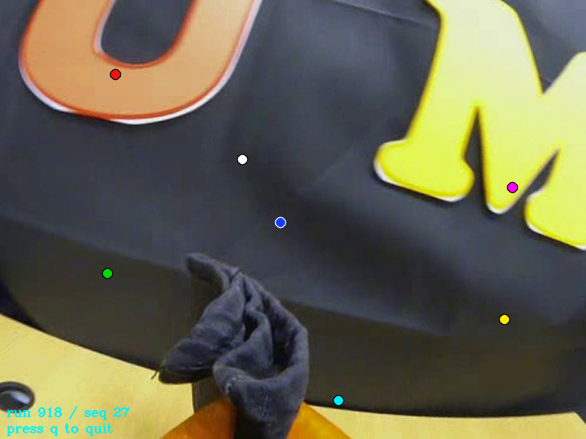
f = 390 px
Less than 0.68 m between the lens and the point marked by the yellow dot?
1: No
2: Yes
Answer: 2: Yes
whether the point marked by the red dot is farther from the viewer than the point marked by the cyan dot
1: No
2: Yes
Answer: 1: No
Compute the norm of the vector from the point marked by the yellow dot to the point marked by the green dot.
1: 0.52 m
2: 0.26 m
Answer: 1: 0.52 m
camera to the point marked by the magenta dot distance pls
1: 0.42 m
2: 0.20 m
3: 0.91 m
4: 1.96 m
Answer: 1: 0.42 m
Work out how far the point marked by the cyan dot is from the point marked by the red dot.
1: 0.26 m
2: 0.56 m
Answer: 2: 0.56 m
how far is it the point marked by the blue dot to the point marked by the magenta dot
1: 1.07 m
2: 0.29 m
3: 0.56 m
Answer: 2: 0.29 m
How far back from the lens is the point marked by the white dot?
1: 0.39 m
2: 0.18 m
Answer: 1: 0.39 m
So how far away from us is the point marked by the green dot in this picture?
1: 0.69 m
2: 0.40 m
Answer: 2: 0.40 m
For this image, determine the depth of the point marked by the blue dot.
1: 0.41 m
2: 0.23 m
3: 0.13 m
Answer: 1: 0.41 m
